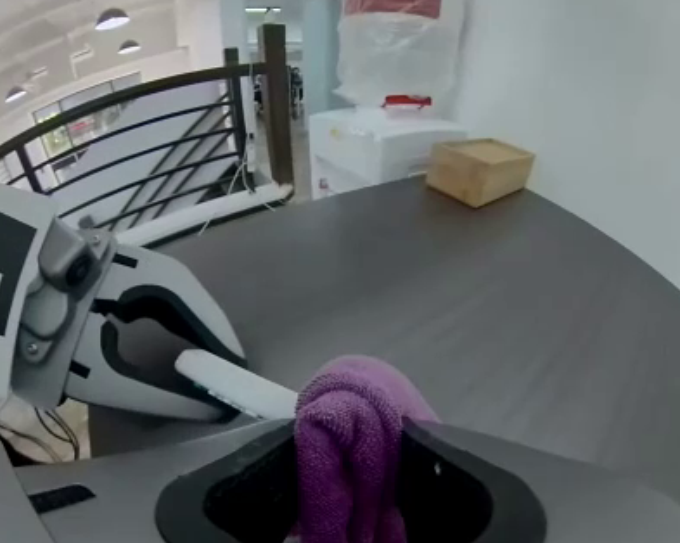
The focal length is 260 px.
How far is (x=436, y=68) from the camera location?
1.493ft

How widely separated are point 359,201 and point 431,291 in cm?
21.5

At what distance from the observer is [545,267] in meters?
0.294

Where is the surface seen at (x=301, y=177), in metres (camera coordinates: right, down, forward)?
(-0.370, -0.919, 2.468)

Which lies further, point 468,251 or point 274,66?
point 274,66

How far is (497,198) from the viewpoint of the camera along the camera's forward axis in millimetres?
439

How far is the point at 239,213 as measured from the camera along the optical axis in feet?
6.188

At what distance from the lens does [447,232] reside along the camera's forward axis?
1.146 feet

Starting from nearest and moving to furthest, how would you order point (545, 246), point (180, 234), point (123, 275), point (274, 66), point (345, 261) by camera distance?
point (123, 275) → point (345, 261) → point (545, 246) → point (274, 66) → point (180, 234)

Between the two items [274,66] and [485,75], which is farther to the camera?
[274,66]

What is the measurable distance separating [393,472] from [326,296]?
0.185 meters

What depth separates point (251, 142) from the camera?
5.741 ft

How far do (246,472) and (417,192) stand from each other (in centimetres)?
46.7

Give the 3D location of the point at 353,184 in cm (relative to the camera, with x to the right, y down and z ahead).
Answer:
(3.0, -19.6, 57.2)

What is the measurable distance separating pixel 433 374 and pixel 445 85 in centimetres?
60.3

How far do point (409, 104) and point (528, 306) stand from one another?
0.474 meters

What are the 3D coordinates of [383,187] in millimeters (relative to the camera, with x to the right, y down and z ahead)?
(77, -153, 460)

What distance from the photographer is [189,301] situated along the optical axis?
0.155 metres

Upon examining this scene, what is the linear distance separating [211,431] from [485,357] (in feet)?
0.743

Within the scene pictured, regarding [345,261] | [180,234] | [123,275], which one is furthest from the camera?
[180,234]

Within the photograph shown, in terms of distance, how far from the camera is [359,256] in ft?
0.998

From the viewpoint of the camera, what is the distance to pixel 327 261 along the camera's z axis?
0.298 metres

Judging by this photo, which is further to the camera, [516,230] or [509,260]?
[516,230]
